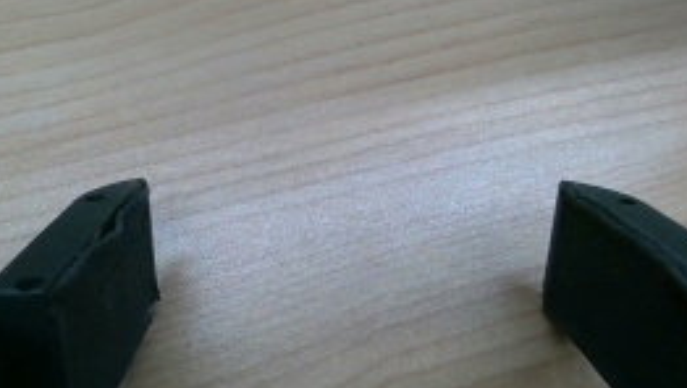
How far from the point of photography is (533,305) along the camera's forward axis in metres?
0.107

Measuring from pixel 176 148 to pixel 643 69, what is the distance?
0.354 feet

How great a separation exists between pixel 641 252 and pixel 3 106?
12.4cm

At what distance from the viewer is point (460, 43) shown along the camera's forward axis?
137mm

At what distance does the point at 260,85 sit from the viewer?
127mm

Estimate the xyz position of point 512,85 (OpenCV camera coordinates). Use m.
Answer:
(0.038, -0.025, 0.132)

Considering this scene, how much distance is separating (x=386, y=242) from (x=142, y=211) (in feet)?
0.156

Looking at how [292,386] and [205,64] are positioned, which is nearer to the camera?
[292,386]

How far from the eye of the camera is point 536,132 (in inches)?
4.97

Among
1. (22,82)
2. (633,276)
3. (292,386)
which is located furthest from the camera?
(22,82)

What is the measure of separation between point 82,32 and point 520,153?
10.5 centimetres

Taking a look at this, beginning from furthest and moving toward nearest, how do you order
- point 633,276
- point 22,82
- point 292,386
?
1. point 22,82
2. point 292,386
3. point 633,276

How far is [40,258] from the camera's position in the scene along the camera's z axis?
6.5 centimetres

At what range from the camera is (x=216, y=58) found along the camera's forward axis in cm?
13.0

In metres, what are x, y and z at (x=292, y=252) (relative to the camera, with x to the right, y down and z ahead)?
(-0.010, 0.011, 0.109)

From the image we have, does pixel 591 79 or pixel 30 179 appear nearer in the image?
pixel 30 179

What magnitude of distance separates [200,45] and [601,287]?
9.8cm

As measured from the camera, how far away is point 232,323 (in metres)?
0.101

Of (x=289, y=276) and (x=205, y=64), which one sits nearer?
(x=289, y=276)

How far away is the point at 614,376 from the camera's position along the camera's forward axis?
3.12 inches

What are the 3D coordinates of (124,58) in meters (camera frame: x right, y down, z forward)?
(-0.051, -0.032, 0.128)

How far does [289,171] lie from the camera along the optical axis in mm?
117

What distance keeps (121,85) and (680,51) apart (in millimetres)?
131
